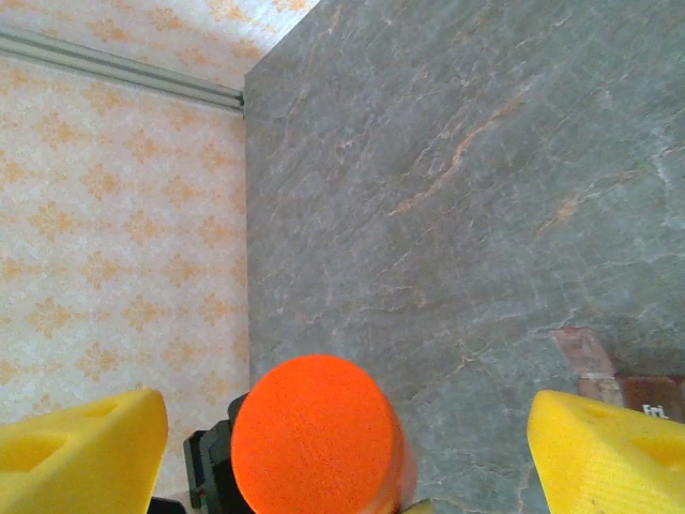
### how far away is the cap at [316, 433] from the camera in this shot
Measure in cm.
12.3 cm.

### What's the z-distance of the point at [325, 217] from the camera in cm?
54.4 cm.

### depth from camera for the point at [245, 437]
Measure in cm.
12.6 cm.

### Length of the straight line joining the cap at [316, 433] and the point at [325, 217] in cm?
43.2 cm.

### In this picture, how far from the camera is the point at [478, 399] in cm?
35.7 cm.

